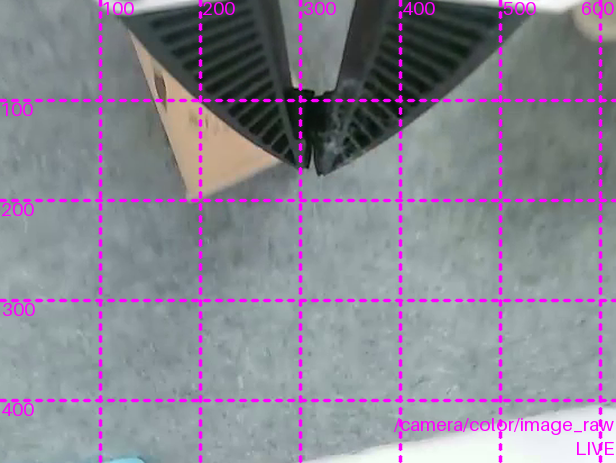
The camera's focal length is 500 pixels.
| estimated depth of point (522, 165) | 28.3 centimetres |
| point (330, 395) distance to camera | 33.8 centimetres |
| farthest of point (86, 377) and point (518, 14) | Point (86, 377) |
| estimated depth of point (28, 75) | 25.8 centimetres |
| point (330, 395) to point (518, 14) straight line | 29.3 centimetres |
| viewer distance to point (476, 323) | 32.0 centimetres |
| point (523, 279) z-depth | 30.9 centimetres |
